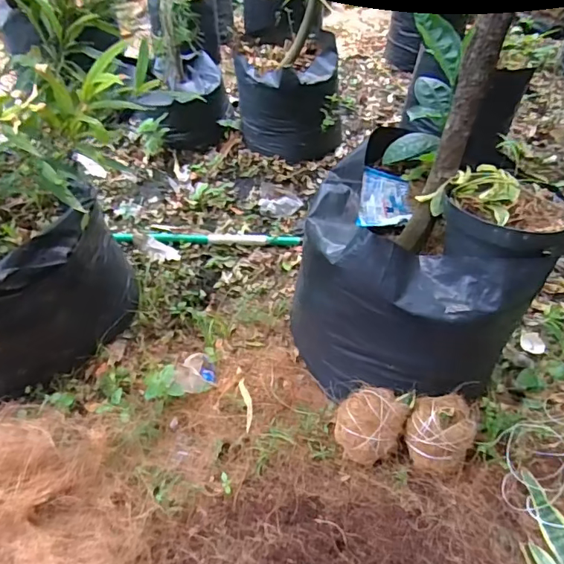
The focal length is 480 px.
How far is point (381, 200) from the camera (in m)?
0.740
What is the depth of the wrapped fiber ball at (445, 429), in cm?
66.8
